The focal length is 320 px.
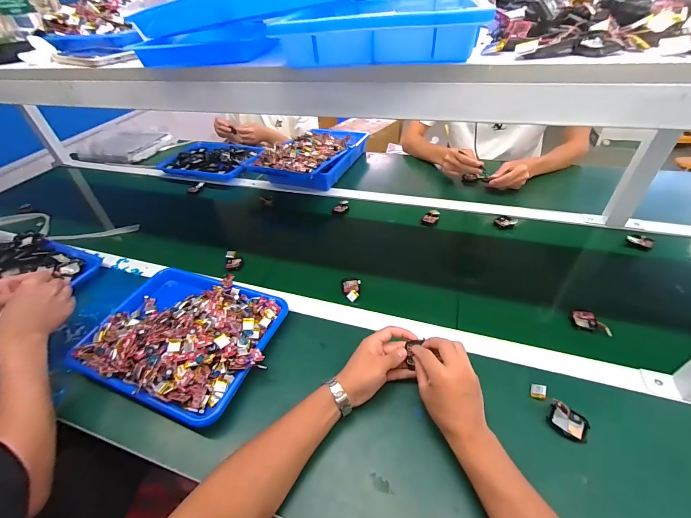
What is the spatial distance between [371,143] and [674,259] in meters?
2.024

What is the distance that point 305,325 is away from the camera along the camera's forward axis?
1.922 feet

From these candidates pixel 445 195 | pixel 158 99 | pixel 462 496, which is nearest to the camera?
pixel 462 496

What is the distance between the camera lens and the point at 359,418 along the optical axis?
0.458 m

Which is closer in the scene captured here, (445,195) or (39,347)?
(39,347)

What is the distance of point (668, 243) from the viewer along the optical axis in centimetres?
65.0

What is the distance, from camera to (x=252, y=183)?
1024mm

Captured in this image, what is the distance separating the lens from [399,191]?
1067mm

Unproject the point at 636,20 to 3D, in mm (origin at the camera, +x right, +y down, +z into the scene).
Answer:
(284, -233, 309)

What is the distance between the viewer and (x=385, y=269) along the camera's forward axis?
85.2 centimetres

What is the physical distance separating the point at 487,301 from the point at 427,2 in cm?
50.9

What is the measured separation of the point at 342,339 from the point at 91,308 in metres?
0.547

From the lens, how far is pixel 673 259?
632 mm

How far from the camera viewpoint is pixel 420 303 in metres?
0.624

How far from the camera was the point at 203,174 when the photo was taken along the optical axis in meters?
1.031

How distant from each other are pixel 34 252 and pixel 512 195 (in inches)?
48.90

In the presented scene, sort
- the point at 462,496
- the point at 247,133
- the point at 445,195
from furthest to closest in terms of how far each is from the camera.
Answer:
the point at 247,133, the point at 445,195, the point at 462,496

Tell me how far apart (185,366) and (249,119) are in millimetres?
1081

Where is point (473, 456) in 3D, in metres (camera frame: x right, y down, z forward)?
(0.149, 0.230, 0.369)

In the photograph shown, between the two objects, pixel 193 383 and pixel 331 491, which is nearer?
pixel 331 491

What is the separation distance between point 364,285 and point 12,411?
563mm

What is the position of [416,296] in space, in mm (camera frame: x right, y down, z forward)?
(142, 75, 631)

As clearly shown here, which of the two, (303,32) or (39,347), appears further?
(39,347)
